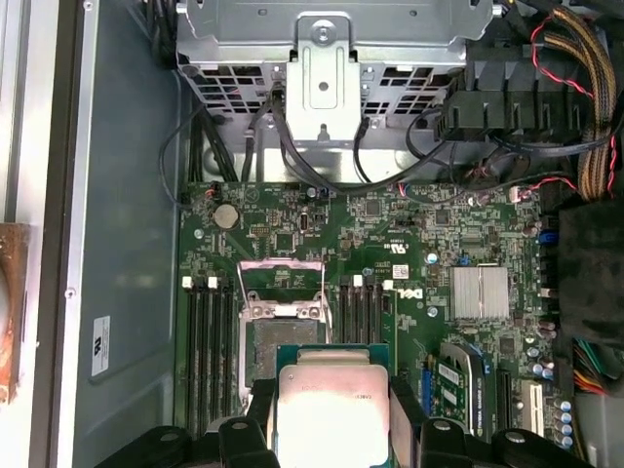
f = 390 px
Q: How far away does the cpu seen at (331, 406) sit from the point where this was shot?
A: 0.15 m
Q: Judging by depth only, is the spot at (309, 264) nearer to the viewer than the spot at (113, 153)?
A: nope
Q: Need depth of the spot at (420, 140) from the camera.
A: 0.34 m
